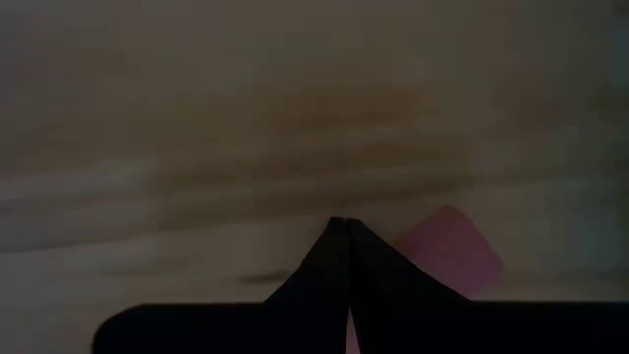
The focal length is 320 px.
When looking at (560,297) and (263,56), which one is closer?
(263,56)

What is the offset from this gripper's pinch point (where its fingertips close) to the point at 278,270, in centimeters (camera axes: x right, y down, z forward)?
(-2.3, 1.2, 0.0)

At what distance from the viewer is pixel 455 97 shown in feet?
0.30

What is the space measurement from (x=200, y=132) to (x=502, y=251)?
10.7 centimetres

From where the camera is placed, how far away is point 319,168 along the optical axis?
97mm

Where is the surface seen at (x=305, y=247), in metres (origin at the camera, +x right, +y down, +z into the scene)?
(-0.004, 0.023, 0.108)

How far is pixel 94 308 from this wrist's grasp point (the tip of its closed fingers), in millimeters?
93

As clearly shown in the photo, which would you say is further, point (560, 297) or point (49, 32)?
point (560, 297)

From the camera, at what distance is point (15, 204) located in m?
0.10

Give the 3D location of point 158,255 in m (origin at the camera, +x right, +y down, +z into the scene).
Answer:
(-0.054, 0.026, 0.108)

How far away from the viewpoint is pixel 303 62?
0.310 feet

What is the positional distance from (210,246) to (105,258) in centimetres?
3.7

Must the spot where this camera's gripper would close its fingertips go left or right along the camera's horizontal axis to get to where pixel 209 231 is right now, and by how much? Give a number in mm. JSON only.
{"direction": "left", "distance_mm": 45}

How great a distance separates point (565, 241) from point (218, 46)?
12.9 centimetres

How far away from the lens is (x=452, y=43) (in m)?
0.10

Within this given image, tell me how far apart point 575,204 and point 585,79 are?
0.04 m

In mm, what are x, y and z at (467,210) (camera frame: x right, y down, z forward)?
(49, 10, 103)

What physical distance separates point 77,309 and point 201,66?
9.7cm

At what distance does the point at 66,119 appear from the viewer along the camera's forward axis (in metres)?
0.10

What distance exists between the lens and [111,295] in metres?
0.11

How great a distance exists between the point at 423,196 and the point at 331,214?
3.0cm

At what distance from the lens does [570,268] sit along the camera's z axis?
110 mm

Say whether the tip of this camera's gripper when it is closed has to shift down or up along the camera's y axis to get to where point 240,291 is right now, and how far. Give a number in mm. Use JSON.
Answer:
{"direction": "down", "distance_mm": 20}

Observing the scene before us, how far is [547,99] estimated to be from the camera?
94 mm
